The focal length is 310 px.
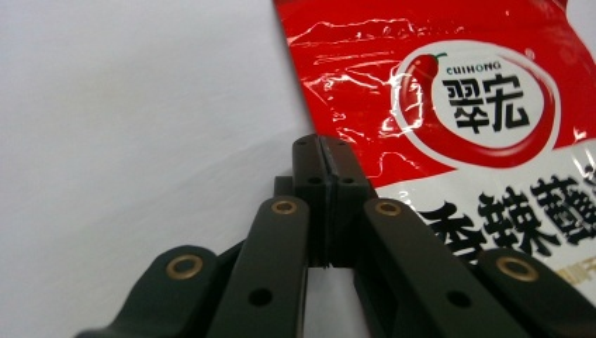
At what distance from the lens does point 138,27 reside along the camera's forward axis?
0.386ft

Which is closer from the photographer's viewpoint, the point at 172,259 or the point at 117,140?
the point at 172,259

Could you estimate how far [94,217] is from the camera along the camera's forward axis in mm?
93

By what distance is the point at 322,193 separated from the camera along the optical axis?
0.262 feet

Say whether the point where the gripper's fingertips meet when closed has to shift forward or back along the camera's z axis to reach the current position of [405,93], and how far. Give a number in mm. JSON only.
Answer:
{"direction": "forward", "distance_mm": 22}

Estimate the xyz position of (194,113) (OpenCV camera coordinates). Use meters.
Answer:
(-0.038, -0.020, 0.111)

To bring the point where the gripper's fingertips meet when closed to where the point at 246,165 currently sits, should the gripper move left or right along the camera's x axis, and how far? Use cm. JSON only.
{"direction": "left", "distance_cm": 2.3}

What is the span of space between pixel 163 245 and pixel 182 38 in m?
0.080

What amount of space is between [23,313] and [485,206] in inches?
5.94

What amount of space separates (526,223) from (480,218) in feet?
0.069

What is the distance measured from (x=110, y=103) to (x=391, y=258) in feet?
0.339

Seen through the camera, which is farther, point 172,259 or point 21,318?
point 21,318

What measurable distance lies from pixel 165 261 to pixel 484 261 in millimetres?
64

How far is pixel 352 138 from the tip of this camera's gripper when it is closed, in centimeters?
1.8

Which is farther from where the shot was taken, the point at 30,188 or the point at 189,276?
the point at 30,188

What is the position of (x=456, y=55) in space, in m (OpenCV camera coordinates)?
(0.077, -0.055, 0.148)

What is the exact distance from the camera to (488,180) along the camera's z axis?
12.2cm

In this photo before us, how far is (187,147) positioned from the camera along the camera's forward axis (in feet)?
0.349

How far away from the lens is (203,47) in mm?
121

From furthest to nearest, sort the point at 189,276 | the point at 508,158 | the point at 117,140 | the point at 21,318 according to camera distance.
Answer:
the point at 508,158 → the point at 117,140 → the point at 21,318 → the point at 189,276

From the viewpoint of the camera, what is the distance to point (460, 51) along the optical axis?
15.0cm

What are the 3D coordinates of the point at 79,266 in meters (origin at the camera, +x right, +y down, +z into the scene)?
(-0.063, 0.028, 0.088)

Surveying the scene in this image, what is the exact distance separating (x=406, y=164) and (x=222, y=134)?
0.070 m

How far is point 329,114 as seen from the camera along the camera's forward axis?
0.116 m

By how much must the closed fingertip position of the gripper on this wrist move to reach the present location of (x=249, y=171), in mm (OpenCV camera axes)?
(-22, 5, 3)

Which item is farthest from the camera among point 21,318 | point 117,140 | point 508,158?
point 508,158

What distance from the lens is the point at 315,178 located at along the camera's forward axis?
0.083 metres
